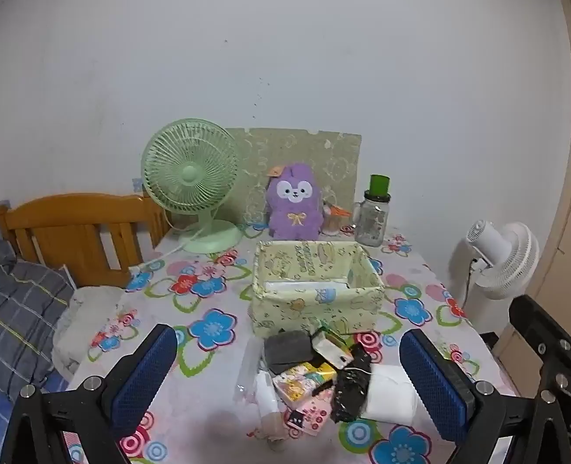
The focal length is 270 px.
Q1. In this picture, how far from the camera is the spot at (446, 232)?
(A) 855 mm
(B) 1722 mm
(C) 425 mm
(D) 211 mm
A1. (A)

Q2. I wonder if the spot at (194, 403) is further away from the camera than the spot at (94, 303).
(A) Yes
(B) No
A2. (B)

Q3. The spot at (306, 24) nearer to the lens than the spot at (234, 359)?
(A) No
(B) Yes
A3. (A)

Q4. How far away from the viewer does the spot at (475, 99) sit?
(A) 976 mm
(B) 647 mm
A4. (B)

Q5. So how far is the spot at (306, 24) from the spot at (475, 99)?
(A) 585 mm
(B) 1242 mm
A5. (A)

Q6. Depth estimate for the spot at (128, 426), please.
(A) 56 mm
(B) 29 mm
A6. (A)

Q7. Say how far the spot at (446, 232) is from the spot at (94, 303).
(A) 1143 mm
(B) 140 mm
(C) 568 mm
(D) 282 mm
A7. (A)

